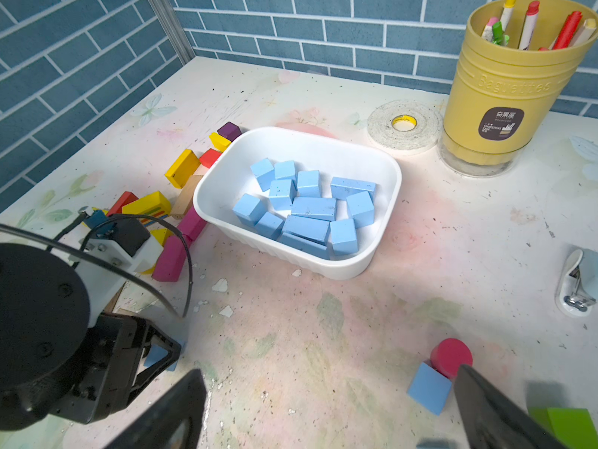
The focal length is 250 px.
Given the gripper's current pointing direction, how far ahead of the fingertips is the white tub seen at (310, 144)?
Estimated 32.0 cm.
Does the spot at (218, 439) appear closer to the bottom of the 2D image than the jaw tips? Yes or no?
Yes.
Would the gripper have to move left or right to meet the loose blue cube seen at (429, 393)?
Right, judging by the image.
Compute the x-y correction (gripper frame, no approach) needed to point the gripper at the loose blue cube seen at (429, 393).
Move 9.5 cm right and 13.8 cm down.
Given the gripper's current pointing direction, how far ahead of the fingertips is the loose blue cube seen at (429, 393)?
It's 8.4 cm.
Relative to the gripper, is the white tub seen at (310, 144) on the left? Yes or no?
yes
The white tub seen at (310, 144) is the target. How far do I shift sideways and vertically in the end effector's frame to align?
Go 2.2 cm left and 3.1 cm up.
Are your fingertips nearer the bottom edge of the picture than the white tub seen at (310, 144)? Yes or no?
Yes.
